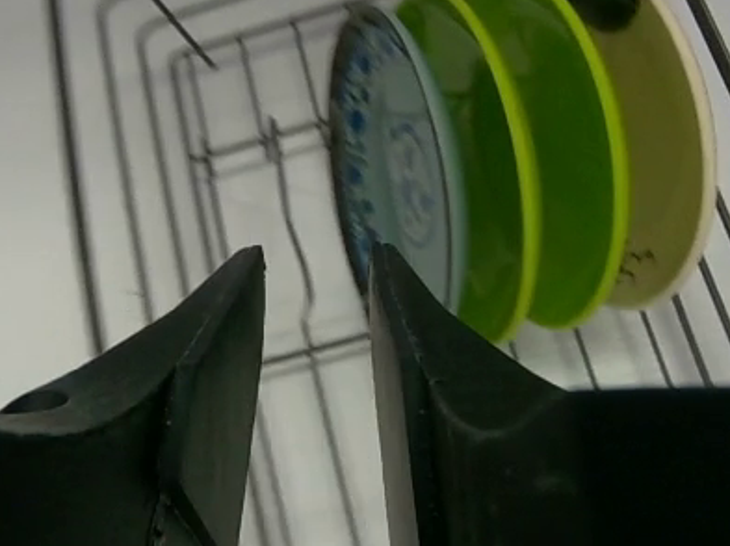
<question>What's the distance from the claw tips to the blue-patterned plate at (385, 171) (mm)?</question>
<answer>~181 millimeters</answer>
